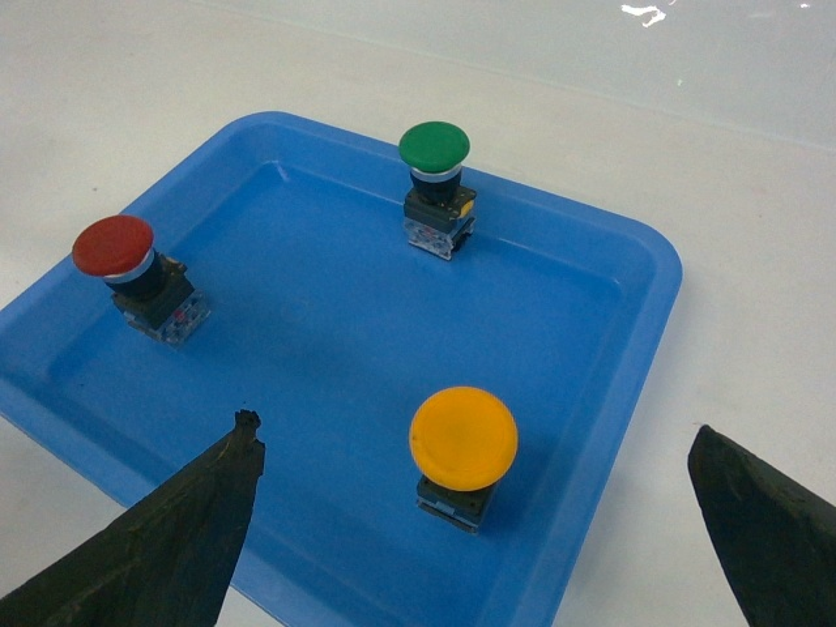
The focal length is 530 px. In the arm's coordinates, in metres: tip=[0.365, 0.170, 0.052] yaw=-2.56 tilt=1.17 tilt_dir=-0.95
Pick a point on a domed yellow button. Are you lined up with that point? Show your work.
Domed yellow button: pixel (464, 438)
Spot straight below the gripper: (479, 592)
Offset right in the image ≈ -0.004 m
Offset up in the image ≈ 0.036 m
Image right, in the arm's axes = (cos(yaw), sin(yaw)) = (cos(-2.56), sin(-2.56)) = (-0.836, -0.549)
Image up, in the arm's axes = (-sin(yaw), cos(yaw)) = (0.549, -0.836)
Move = offset right × image right + offset up × image up = -0.004 × (-0.836, -0.549) + 0.036 × (0.549, -0.836) = (0.023, -0.028) m
Goal = tip + move = (0.365, 0.170) + (0.023, -0.028) = (0.388, 0.142) m
Length of the move = √(0.023² + (-0.028)²) = 0.036 m
Lined up (within 0.02 m)? 0.036 ≥ 0.02, so no
